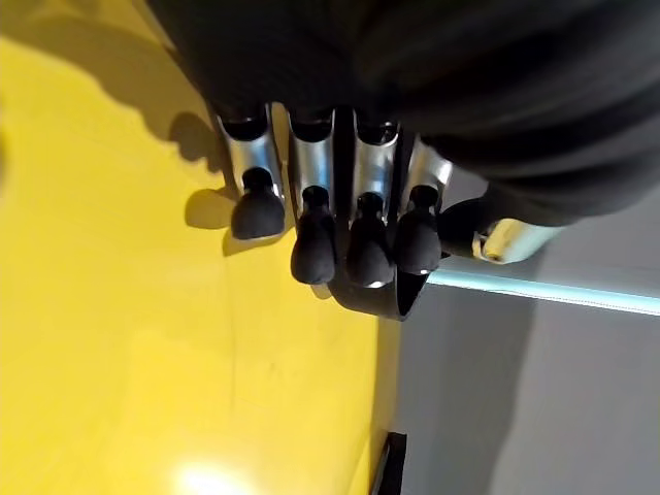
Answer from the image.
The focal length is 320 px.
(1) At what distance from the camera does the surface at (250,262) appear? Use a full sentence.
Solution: The surface at (250,262) is at a depth of 11.6 cm.
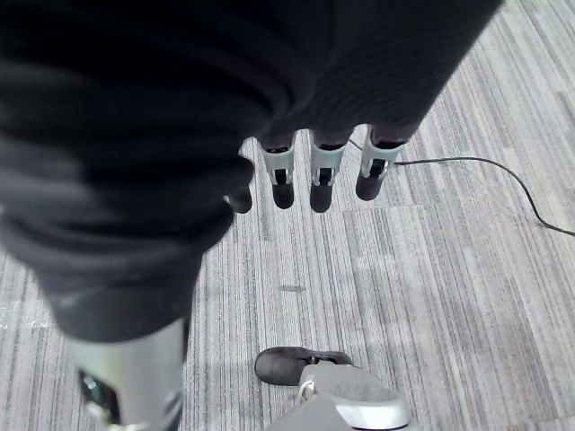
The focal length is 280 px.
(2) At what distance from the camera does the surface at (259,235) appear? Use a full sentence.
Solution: The surface at (259,235) is at a depth of 65.4 cm.
